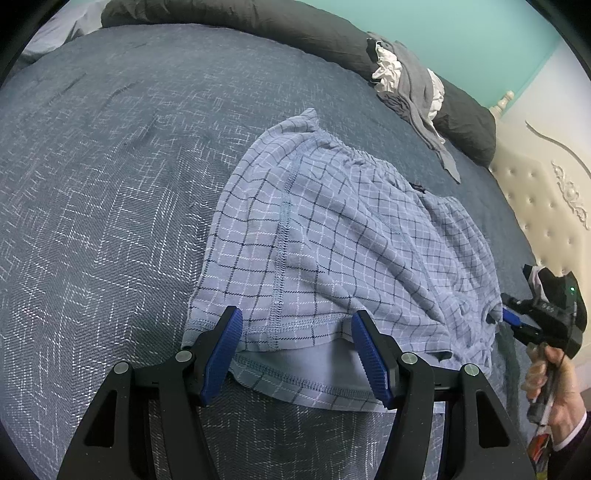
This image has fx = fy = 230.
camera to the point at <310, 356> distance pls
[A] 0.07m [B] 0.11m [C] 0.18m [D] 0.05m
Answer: B
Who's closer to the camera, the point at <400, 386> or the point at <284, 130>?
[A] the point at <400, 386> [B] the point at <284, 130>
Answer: A
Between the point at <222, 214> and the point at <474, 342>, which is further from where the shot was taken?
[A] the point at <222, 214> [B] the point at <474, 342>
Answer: B
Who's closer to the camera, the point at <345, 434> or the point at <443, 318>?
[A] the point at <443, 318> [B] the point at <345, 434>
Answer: B
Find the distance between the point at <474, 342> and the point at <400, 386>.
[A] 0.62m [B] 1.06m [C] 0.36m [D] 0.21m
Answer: D
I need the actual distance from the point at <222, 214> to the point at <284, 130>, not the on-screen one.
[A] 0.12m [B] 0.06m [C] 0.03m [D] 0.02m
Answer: A
